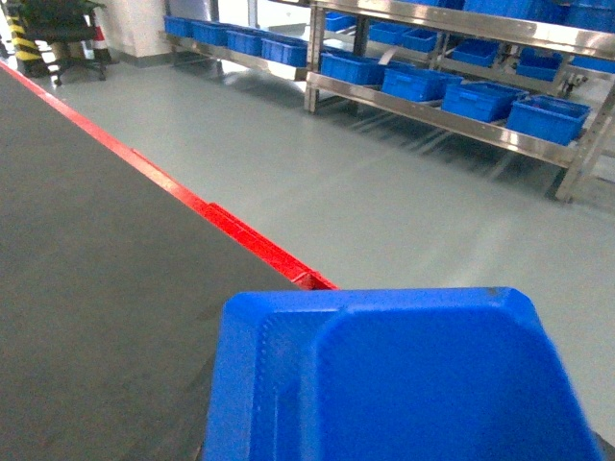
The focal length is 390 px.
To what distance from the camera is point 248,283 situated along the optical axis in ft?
1.553

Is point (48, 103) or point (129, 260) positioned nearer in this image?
point (129, 260)

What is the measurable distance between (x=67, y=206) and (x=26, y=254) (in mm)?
115

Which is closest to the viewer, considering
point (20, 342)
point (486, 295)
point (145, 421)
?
point (486, 295)

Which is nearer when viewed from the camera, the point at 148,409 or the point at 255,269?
the point at 148,409

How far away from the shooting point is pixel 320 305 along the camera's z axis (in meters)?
0.078

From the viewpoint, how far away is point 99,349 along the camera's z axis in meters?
0.385

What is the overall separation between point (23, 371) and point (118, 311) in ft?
0.316

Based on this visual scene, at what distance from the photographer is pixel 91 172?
0.673 metres

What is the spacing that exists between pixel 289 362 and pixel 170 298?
0.408 metres

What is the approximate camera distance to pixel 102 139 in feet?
2.554

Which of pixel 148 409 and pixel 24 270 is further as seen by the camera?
pixel 24 270

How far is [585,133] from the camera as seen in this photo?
2.137m

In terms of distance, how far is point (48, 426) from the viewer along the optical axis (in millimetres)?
321

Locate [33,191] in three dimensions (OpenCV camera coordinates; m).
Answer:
(-0.449, -0.076, 0.612)

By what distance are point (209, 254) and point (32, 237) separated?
0.798 ft

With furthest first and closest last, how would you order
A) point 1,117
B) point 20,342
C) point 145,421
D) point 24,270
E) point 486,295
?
point 1,117 → point 24,270 → point 20,342 → point 145,421 → point 486,295

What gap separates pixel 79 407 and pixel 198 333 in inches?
4.73

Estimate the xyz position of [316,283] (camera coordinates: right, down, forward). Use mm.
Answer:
(1, 55, 480)

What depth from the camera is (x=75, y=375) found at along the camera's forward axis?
36.0 centimetres

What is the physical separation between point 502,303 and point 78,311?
0.463 metres

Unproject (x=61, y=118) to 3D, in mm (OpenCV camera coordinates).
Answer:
(-559, -267, 849)

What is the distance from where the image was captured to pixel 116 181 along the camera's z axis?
0.657m
